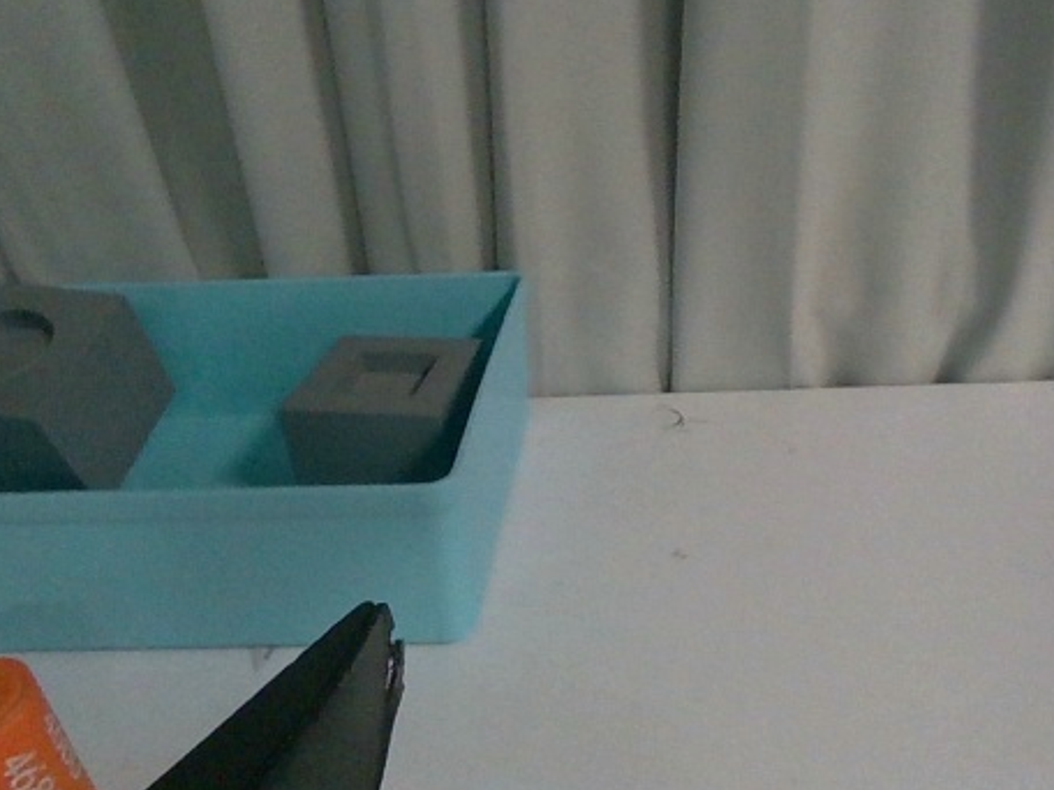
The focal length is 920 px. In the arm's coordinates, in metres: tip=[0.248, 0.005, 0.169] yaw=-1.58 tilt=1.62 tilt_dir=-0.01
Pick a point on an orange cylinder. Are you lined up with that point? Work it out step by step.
Orange cylinder: pixel (1, 779)
Going straight down, the gripper lands: below the picture
Error right in the picture ≈ -0.244 m
Error up in the picture ≈ 0.144 m
Picture right, in the arm's axes = (cos(yaw), sin(yaw)) = (cos(-1.58), sin(-1.58)) = (-0.009, -1.000)
Picture up, in the arm's axes = (-sin(yaw), cos(yaw)) = (1.000, -0.009)
Move = error right × picture right + error up × picture up = -0.244 × (-0.009, -1.000) + 0.144 × (1.000, -0.009) = (0.146, 0.243) m
Goal = tip + move = (0.248, 0.005) + (0.146, 0.243) = (0.394, 0.248) m
Length of the move = √(0.146² + 0.243²) = 0.283 m
Lined up (within 0.02 m)? 0.283 ≥ 0.02, so no
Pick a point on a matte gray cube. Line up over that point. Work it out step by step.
Matte gray cube: pixel (366, 421)
Going straight down, the gripper lands: below the picture
Error right in the picture ≈ -0.165 m
Error up in the picture ≈ 0.344 m
Picture right, in the arm's axes = (cos(yaw), sin(yaw)) = (cos(-1.58), sin(-1.58)) = (-0.009, -1.000)
Picture up, in the arm's axes = (-sin(yaw), cos(yaw)) = (1.000, -0.009)
Move = error right × picture right + error up × picture up = -0.165 × (-0.009, -1.000) + 0.344 × (1.000, -0.009) = (0.345, 0.162) m
Goal = tip + move = (0.248, 0.005) + (0.345, 0.162) = (0.593, 0.167) m
Length of the move = √(0.345² + 0.162²) = 0.381 m
Lined up before the move (within 0.02 m)? 0.381 ≥ 0.02, so no
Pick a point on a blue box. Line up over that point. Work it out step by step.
Blue box: pixel (42, 567)
Going straight down, the gripper lands: below the picture
Error right in the picture ≈ -0.296 m
Error up in the picture ≈ 0.257 m
Picture right, in the arm's axes = (cos(yaw), sin(yaw)) = (cos(-1.58), sin(-1.58)) = (-0.009, -1.000)
Picture up, in the arm's axes = (-sin(yaw), cos(yaw)) = (1.000, -0.009)
Move = error right × picture right + error up × picture up = -0.296 × (-0.009, -1.000) + 0.257 × (1.000, -0.009) = (0.260, 0.294) m
Goal = tip + move = (0.248, 0.005) + (0.260, 0.294) = (0.508, 0.299) m
Length of the move = √(0.260² + 0.294²) = 0.392 m
Lined up before the move (within 0.02 m)? 0.392 ≥ 0.02, so no
